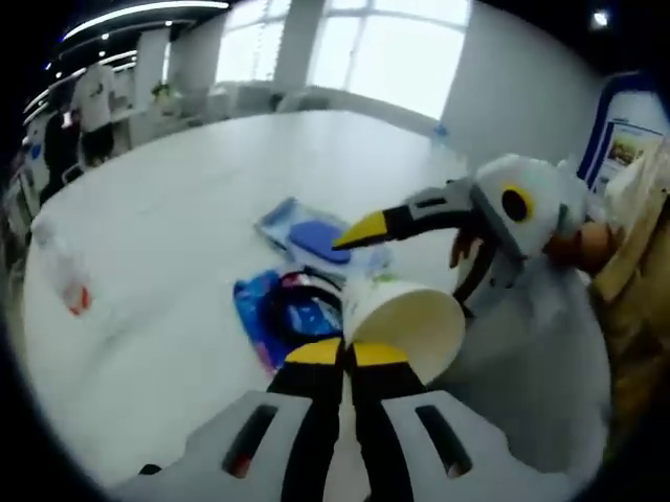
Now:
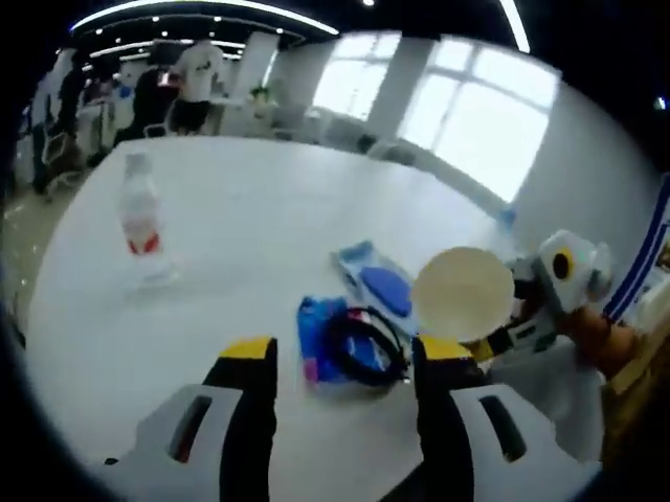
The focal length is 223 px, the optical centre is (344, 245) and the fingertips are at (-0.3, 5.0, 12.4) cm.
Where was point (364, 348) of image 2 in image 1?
[310, 312]
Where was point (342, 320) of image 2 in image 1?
[279, 291]
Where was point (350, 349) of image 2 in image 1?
[293, 320]
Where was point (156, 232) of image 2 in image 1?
[83, 286]
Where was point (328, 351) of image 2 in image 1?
[272, 330]
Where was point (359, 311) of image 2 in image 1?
[295, 275]
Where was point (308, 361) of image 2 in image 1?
[258, 347]
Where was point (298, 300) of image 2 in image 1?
[231, 287]
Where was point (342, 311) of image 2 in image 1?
[276, 282]
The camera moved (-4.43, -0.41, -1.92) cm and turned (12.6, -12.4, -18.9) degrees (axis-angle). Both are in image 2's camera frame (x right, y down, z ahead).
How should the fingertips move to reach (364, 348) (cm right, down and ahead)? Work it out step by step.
Match in image 1: (310, 312)
Lens distortion: too large to triangulate
Depth ~ 25.6 cm
Right of the camera ~ 2.6 cm
Down from the camera ~ 12.9 cm
Offset = (right, down, depth) - fingertips = (2.6, 12.9, 25.6) - (-0.3, 5.0, 12.4) = (2.9, 7.9, 13.2) cm
Would closing now pinch that exact spot? no
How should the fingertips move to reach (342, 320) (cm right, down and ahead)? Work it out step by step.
Match in image 1: (279, 291)
Lens distortion: too large to triangulate
Depth ~ 26.0 cm
Right of the camera ~ -0.1 cm
Down from the camera ~ 9.1 cm
Offset = (right, down, depth) - fingertips = (-0.1, 9.1, 26.0) - (-0.3, 5.0, 12.4) = (0.2, 4.1, 13.6) cm
Would closing now pinch that exact spot? no
